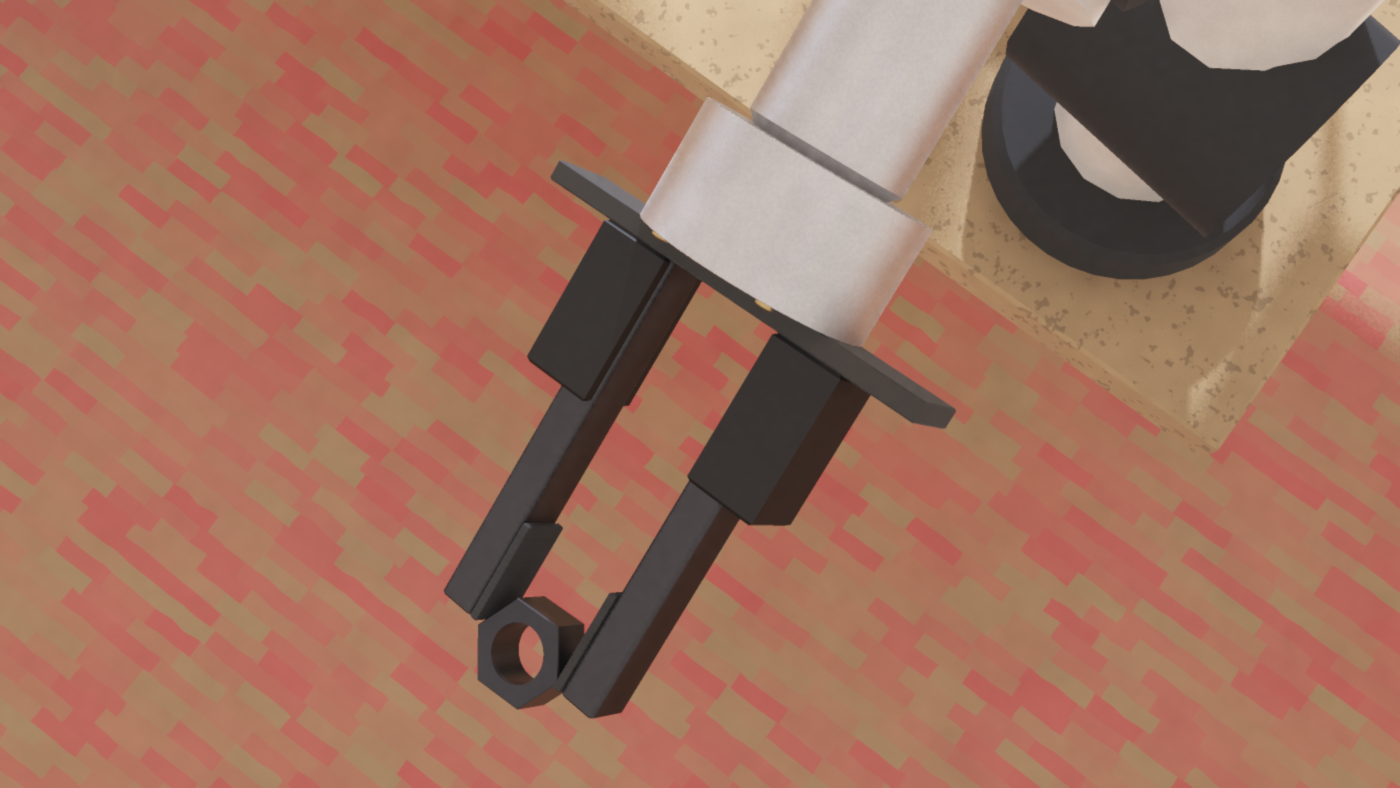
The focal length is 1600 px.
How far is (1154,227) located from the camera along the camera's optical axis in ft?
2.396

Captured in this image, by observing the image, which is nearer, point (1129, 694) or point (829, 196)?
point (829, 196)

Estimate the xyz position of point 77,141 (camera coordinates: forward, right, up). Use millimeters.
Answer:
(1589, -617, 250)

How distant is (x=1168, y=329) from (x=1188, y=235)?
0.050 metres

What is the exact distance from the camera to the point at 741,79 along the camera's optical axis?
0.780 meters

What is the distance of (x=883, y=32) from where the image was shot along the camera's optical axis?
1.240 ft

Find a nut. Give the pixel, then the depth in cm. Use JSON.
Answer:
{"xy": [504, 650], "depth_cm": 43.7}

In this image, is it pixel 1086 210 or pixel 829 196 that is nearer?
pixel 829 196

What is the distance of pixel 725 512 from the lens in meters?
0.406

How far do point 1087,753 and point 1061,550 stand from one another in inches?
7.41

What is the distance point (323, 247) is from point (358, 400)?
0.157 metres

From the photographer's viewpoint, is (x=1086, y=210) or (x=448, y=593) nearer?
(x=448, y=593)

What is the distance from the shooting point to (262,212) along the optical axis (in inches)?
62.05

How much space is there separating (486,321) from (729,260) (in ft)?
3.925

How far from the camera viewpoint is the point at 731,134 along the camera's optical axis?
0.382m

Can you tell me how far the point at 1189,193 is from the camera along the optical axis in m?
0.641

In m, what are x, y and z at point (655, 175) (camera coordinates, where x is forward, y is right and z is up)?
(1.582, -0.044, 0.216)

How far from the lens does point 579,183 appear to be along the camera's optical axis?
0.424 meters
